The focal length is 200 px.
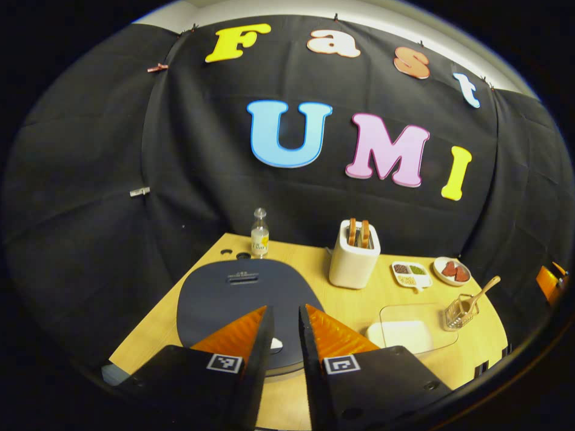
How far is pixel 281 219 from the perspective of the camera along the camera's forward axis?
0.790m

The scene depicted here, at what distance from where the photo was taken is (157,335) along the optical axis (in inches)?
11.03

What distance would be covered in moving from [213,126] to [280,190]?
41.1cm

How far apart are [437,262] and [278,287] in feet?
2.440

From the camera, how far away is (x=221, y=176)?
730 millimetres

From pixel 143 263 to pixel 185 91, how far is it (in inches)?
35.73

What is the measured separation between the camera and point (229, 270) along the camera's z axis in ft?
1.079

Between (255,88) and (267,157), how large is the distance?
337 mm

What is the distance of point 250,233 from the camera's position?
81.1cm

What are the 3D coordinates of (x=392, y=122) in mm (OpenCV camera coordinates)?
(413, -418, 600)

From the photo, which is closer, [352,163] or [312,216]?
[352,163]

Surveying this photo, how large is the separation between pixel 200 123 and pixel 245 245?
59.6cm

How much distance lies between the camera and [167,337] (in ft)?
0.935

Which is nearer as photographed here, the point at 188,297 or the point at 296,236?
the point at 188,297

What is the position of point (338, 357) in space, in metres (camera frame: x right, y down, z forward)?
(0.023, 0.073, 0.062)

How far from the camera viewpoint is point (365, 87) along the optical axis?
1.830ft

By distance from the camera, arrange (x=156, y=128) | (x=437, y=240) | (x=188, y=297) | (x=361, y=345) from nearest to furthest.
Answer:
(x=361, y=345), (x=188, y=297), (x=156, y=128), (x=437, y=240)

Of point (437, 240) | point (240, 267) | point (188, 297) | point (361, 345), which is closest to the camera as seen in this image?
point (361, 345)

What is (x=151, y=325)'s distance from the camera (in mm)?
301

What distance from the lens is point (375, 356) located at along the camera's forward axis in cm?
5.8

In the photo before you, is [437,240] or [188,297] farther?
[437,240]

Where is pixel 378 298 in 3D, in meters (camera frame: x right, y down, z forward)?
(0.274, 0.283, 0.489)

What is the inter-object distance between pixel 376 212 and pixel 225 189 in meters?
0.623
